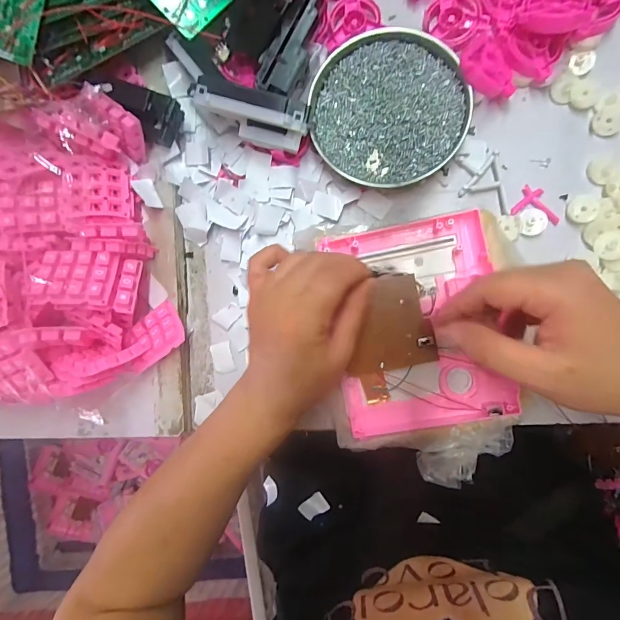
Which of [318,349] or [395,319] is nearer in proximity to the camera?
[318,349]

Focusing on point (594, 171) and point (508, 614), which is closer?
point (508, 614)

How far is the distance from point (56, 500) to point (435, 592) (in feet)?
4.148

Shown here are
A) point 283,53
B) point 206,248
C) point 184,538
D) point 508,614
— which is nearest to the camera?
point 508,614

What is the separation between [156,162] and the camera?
0.366 meters

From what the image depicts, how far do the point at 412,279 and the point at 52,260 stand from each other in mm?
293

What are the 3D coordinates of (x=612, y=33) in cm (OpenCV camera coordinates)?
(26.2, -23.9, 30.8)

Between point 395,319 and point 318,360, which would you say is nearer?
point 318,360

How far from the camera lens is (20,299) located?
0.303 metres

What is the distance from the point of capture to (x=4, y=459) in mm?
1054

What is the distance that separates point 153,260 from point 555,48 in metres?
0.403

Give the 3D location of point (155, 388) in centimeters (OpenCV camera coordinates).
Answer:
(-14.5, 7.4, 36.6)

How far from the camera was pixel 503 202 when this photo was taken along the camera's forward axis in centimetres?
32.0

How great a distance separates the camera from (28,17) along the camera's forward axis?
0.322m

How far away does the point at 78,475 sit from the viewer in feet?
3.567

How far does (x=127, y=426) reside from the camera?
0.374m

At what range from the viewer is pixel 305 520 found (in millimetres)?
415

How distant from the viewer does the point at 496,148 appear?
0.326 metres

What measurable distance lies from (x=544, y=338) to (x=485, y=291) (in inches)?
1.57

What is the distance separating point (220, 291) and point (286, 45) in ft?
0.744

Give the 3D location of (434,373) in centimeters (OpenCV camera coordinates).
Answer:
(10.5, 5.2, 31.0)

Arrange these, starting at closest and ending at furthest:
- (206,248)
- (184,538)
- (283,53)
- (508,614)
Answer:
(508,614), (184,538), (283,53), (206,248)

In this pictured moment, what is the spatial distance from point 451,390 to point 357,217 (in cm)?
17.3
